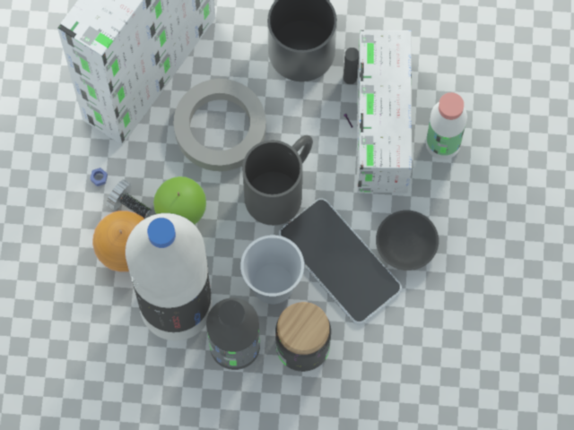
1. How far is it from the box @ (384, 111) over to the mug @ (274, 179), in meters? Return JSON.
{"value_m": 0.17}
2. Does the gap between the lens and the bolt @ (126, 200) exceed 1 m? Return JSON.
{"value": true}
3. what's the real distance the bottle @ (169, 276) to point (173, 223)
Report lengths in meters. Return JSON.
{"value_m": 0.06}
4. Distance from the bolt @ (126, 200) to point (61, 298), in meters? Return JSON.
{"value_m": 0.14}
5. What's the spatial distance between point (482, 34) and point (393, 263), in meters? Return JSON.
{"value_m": 0.33}
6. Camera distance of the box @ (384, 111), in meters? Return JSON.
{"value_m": 2.47}
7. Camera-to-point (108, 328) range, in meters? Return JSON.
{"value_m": 2.49}
